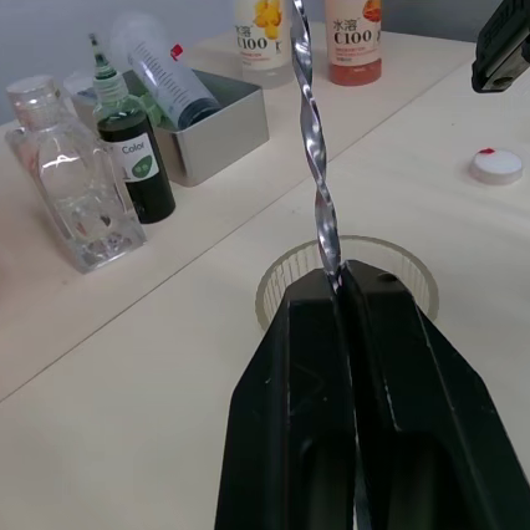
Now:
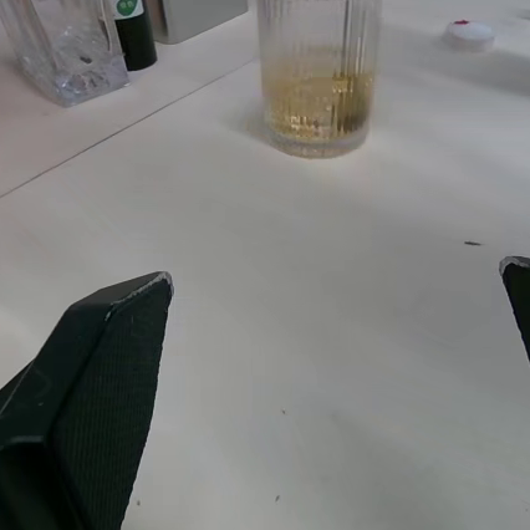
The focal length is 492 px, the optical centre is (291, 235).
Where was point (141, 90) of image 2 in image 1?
[159, 248]
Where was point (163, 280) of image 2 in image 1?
on the gripper
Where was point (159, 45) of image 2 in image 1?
[179, 190]
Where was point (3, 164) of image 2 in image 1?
[19, 347]
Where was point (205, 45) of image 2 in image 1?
[225, 186]
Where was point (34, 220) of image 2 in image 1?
[41, 425]
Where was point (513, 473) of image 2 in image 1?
out of view
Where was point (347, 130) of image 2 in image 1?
hidden
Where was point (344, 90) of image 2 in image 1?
hidden
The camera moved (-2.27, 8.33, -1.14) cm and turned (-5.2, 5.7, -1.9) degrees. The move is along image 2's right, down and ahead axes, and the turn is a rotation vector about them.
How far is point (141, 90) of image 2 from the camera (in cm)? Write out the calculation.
Match in image 1: (159, 248)
Lens distortion: small
With the camera's turn undone = (159, 248) rotated by (5.2, -5.7, 1.9) degrees = (105, 198)
Parallax in y = 198 - 90 = 108 px
Pixels from centre = 198 - 235 = -37 px
Depth = (focal length * move down - pixels from centre * move ahead) / parallax = (492 * 8.33 - (-37) * (-1.14)) / 108 = (4098.36 - 42.18) / 108 = 4056.18 / 108 = 37.6 cm
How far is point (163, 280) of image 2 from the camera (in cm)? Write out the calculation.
Match in image 1: it moves with the camera, so can't triangulate
Depth by eye: about 9.8 cm
